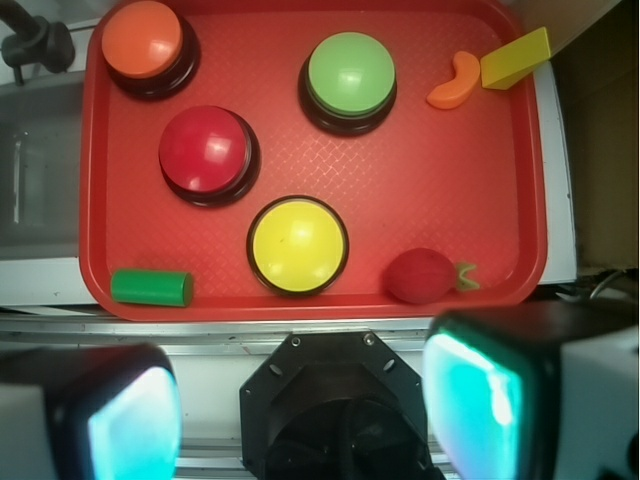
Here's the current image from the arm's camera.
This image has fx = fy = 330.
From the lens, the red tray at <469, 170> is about 0.295 m away.
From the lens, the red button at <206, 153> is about 0.252 m away.
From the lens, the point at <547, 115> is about 0.298 m away.
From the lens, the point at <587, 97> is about 0.281 m away.
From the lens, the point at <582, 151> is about 0.291 m away.
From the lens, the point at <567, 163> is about 0.297 m away.
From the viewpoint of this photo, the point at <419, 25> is 0.301 m away.
